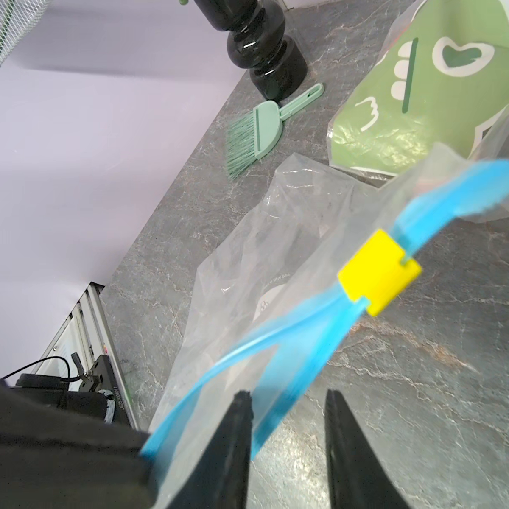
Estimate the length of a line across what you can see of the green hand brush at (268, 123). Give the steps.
Physical size: about 19.3 cm
Opposite edges: (227, 156), (321, 83)
Apparent size = sqrt((321 - 227)^2 + (156 - 83)^2) = 119 px
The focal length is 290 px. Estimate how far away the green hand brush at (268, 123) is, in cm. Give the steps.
Distance = focal length * physical size / apparent size = 290 * 19.3 / 119 = 47.0 cm
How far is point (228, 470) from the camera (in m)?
0.06
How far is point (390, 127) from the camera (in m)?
0.24
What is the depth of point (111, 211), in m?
0.59
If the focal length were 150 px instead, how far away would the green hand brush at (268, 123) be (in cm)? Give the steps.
Distance = focal length * physical size / apparent size = 150 * 19.3 / 119 = 24.3 cm
